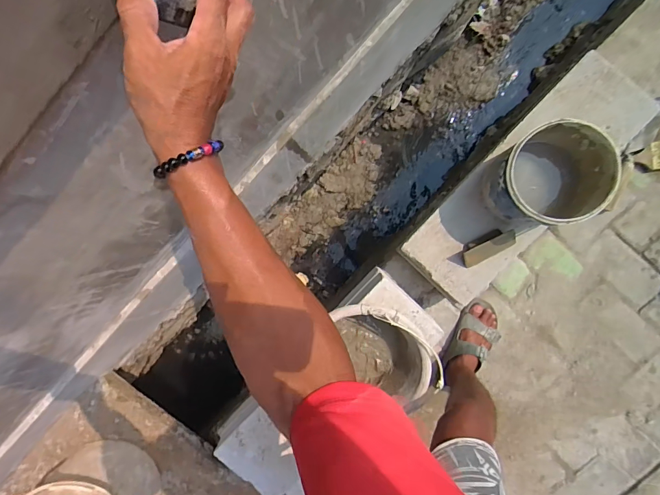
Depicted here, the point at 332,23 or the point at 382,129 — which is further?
the point at 382,129

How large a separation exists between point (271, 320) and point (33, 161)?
27.6 centimetres

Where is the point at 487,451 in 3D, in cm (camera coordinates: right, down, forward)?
(22.9, 29.7, 56.3)

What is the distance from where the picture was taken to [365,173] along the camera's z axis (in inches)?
51.76

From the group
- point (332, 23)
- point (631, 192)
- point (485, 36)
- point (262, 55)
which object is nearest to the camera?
point (262, 55)

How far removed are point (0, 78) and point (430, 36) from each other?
897 mm

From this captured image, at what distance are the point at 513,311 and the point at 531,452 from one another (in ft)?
1.165

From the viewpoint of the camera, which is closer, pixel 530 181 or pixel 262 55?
pixel 262 55

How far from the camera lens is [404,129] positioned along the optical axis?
1.293m

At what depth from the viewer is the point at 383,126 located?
129.5 centimetres

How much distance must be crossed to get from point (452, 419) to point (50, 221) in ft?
2.047

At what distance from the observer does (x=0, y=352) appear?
0.579 m

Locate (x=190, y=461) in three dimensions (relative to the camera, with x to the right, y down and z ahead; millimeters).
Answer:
(-375, 575, 1040)

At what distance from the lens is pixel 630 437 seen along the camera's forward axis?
2.988ft

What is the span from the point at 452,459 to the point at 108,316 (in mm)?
689

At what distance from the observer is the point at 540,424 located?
3.213 ft

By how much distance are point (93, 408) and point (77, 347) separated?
0.306 metres

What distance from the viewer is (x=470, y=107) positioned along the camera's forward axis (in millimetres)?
1251

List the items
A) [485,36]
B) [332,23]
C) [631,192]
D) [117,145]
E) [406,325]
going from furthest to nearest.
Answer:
[485,36]
[631,192]
[406,325]
[332,23]
[117,145]

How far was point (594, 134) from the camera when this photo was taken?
2.147ft

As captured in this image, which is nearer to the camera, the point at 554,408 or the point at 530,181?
the point at 530,181

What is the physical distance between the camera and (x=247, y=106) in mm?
580

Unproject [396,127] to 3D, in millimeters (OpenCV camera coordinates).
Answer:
(222, -401, 1292)
